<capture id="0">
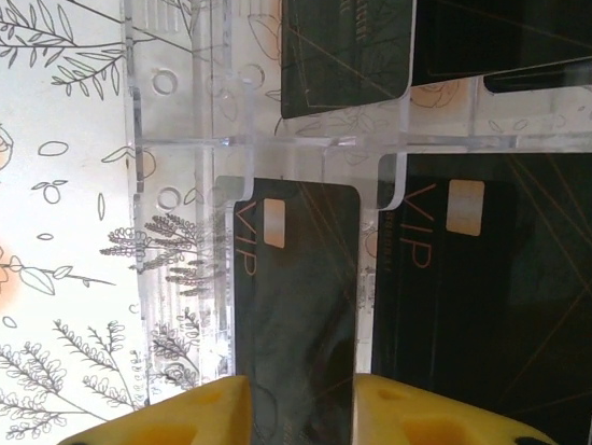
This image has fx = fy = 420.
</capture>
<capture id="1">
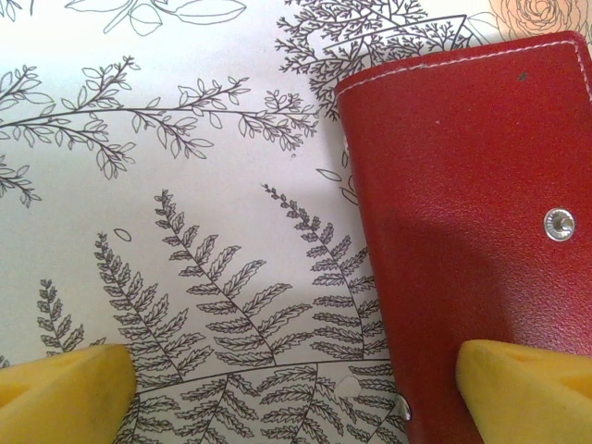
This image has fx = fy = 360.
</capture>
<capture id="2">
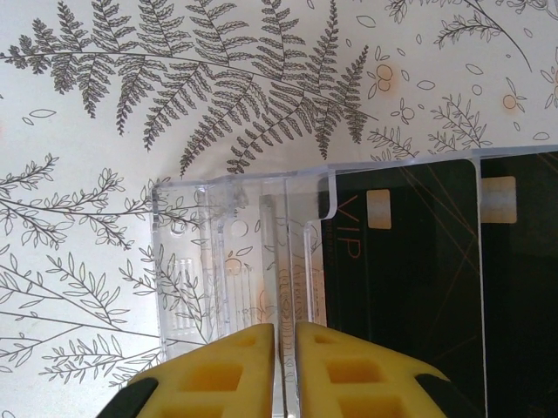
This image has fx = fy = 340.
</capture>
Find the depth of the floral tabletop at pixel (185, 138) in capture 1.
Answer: 4.0 inches
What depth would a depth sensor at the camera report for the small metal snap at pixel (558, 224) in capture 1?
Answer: 3.7 inches
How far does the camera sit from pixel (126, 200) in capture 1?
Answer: 3.9 inches
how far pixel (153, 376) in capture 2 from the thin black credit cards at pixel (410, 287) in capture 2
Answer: 2.6 inches
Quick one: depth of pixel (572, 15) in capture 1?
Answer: 4.8 inches
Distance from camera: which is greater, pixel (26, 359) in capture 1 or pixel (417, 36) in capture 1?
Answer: Pixel (417, 36) in capture 1
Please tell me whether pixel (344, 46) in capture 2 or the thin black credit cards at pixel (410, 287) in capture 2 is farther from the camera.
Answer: Pixel (344, 46) in capture 2
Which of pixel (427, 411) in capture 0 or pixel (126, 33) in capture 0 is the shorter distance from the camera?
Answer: Pixel (427, 411) in capture 0
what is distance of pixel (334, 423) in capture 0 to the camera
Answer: 3.5 inches
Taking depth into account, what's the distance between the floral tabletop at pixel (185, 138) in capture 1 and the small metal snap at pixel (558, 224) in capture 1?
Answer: 4.1 inches
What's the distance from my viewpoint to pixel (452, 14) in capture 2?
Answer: 7.2 inches
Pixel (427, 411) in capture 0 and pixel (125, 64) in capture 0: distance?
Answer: 4.9 inches
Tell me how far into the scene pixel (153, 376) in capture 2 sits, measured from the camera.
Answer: 2.5 inches
